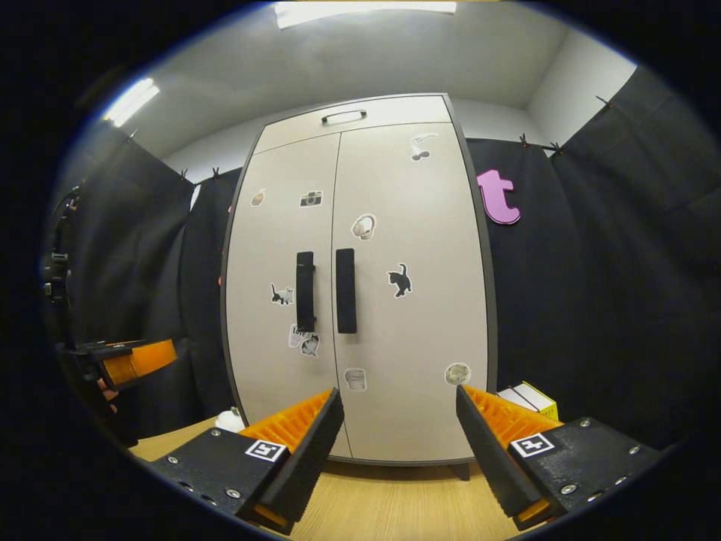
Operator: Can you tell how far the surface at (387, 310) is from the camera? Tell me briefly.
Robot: Relative to the camera, the surface at (387, 310) sits at a depth of 15.0 in.
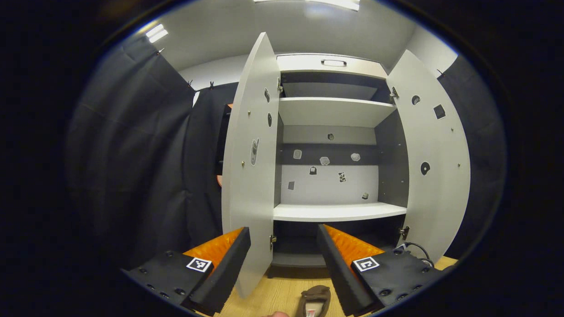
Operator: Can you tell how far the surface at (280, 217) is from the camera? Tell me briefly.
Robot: Relative to the camera, the surface at (280, 217) sits at a depth of 16.4 in.
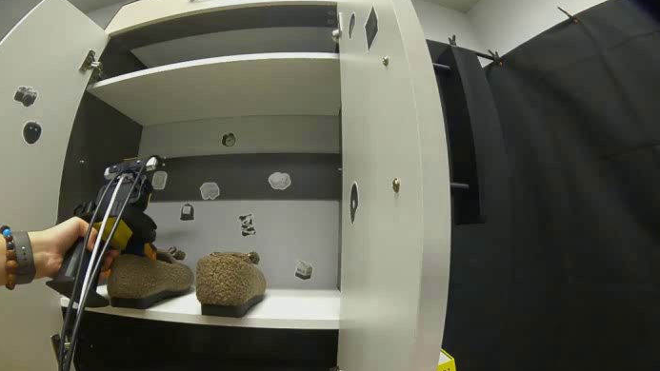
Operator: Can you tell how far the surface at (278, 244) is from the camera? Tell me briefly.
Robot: Relative to the camera, the surface at (278, 244) sits at a depth of 25.1 in.
